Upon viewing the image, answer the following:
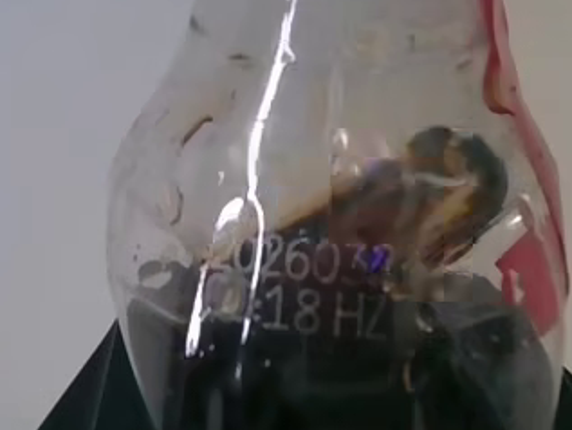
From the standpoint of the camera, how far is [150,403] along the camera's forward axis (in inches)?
2.68

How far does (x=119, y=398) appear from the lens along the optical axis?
0.070m

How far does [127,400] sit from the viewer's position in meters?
0.070

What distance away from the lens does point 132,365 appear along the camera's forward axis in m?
0.072

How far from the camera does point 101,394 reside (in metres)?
0.071
